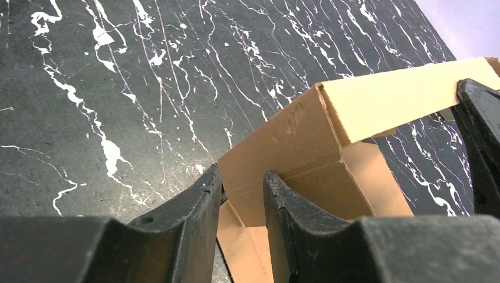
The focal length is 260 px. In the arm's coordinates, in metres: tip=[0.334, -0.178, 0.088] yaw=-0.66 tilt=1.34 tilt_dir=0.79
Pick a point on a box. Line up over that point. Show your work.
Box: at (308, 145)
Where the gripper would land: (203, 199)
Error right in the picture ≈ 0.015 m
Error up in the picture ≈ 0.004 m
Picture right, in the arm's axes = (cos(yaw), sin(yaw)) = (cos(-0.66), sin(-0.66)) = (0.790, -0.613)
Picture up, in the arm's axes = (-sin(yaw), cos(yaw)) = (0.613, 0.790)
Move = error right · picture right + error up · picture up = 0.015 · (0.790, -0.613) + 0.004 · (0.613, 0.790) = (0.014, -0.006) m
Target = tip + move = (0.334, -0.178) + (0.014, -0.006) = (0.348, -0.184) m
Length of the move = √(0.014² + (-0.006)²) = 0.015 m
Lined up already (within 0.02 m)? 0.015 < 0.02, so yes
